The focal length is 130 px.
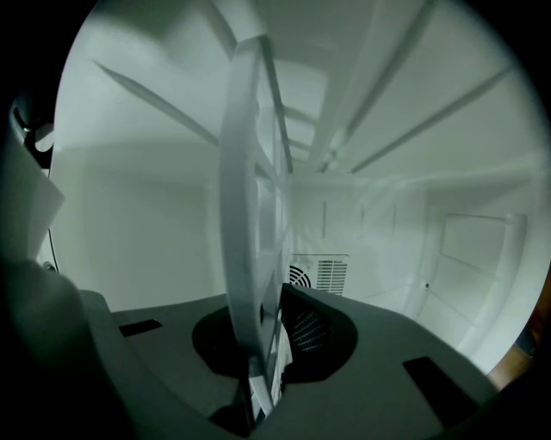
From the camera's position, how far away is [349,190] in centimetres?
17.6

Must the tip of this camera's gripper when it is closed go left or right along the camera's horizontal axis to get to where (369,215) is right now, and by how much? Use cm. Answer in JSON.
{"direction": "right", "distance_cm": 14.9}

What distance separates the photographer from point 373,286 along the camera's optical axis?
0.18 metres

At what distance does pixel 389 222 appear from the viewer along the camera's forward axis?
6.62 inches

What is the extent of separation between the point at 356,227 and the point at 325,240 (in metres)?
0.05

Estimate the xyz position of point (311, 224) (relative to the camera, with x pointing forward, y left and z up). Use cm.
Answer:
(18.9, -5.2, -0.9)

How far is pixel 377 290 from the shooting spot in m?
0.18

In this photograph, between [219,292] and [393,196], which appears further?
[219,292]

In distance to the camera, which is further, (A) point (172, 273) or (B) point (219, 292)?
(B) point (219, 292)

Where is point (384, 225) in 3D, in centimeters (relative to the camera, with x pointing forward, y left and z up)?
(17.0, -17.0, -1.0)

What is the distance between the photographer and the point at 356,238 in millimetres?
180

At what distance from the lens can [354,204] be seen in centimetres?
17.6

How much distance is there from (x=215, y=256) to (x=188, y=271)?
0.05 metres

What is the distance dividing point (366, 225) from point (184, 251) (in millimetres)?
285

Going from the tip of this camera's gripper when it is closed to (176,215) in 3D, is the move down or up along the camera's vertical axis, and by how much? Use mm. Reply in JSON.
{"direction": "up", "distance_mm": 58}

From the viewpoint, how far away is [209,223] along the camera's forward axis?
0.695 ft

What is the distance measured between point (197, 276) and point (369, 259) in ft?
0.96

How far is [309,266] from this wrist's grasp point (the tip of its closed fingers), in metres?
0.11

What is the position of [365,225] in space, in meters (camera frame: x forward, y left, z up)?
(0.176, -0.136, -0.010)

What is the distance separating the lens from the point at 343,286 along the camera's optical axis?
18.9cm

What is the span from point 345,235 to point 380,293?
0.14m

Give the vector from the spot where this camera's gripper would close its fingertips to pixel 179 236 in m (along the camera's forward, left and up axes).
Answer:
(0.063, 0.140, 0.026)

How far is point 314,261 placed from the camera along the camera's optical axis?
193 mm

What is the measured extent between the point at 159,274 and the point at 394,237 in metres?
0.36

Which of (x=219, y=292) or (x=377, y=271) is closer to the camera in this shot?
(x=377, y=271)
